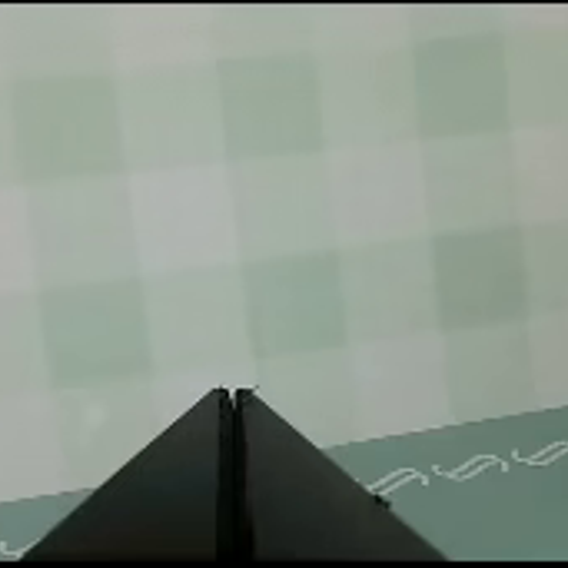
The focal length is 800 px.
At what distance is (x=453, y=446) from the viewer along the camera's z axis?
0.34 metres

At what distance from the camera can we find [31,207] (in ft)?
0.98

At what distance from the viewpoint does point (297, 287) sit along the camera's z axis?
1.051 feet

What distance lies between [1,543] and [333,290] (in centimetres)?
16.3

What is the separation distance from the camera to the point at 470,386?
33.6cm

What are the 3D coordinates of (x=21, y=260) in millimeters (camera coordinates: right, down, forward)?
(-100, -9, 299)

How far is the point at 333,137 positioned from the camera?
0.32 m

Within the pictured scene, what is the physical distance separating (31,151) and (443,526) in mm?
225

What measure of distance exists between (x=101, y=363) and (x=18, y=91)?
4.26 inches

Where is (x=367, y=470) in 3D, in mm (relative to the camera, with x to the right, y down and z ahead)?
(34, 76, 328)

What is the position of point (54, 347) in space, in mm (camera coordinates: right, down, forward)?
(-88, 24, 302)

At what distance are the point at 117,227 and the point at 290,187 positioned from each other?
70mm

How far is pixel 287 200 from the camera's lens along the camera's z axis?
318mm

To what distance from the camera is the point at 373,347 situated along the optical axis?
0.33 m

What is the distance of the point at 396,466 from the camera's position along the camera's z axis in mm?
331

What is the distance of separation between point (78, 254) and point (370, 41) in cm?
14.4

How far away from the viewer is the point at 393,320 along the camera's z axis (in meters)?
0.33
